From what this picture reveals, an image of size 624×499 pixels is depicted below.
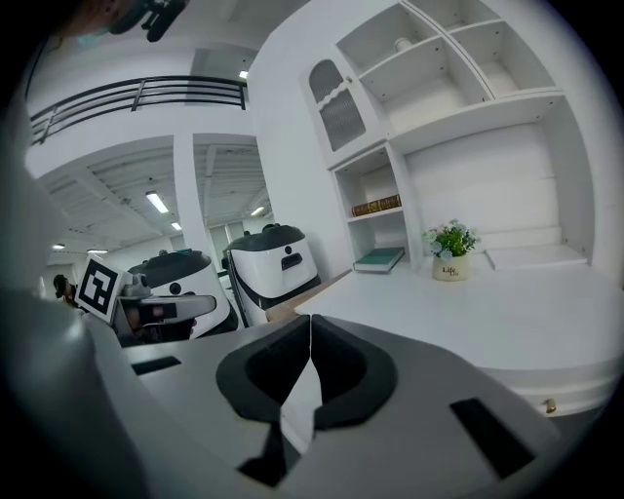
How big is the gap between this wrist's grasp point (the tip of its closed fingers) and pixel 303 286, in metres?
0.891

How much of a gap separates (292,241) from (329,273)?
453 mm

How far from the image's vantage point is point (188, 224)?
44.31 inches

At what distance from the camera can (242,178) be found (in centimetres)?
312.7

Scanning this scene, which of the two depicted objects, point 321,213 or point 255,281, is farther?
point 321,213

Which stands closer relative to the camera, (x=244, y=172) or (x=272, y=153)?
(x=272, y=153)

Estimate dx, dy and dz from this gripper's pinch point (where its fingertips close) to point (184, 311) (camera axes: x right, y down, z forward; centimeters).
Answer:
(-14.6, 2.4, 2.9)

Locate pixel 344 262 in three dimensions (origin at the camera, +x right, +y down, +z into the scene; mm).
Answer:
(232, 116, 1058)

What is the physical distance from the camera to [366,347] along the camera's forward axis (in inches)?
2.27

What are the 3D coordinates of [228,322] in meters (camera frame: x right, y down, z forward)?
(-0.461, 0.413, 0.694)

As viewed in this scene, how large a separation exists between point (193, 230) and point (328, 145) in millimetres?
1332

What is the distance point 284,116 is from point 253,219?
4.455 m

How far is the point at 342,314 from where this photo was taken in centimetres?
39.9

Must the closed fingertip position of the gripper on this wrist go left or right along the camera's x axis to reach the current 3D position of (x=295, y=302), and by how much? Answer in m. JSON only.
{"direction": "left", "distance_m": 0.076}

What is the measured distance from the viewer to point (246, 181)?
333.3cm

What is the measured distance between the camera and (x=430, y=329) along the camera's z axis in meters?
0.237

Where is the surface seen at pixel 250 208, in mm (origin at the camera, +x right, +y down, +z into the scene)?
(-2055, -1269, 4546)

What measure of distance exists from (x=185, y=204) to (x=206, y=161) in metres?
1.258

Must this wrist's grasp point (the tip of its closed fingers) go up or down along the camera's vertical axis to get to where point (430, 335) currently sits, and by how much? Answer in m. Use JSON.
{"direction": "down", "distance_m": 0.127}

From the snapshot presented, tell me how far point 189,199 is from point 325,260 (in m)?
1.397

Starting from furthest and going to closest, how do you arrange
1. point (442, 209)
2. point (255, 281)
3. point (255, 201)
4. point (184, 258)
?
point (255, 201)
point (255, 281)
point (184, 258)
point (442, 209)

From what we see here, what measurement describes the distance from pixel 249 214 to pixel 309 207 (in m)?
4.489

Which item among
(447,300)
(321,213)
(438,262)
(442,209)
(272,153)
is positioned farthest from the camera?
(272,153)

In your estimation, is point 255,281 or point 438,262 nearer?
point 438,262

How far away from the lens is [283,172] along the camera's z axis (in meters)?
1.329

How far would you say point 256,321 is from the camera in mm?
847

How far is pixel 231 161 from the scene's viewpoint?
2.285 meters
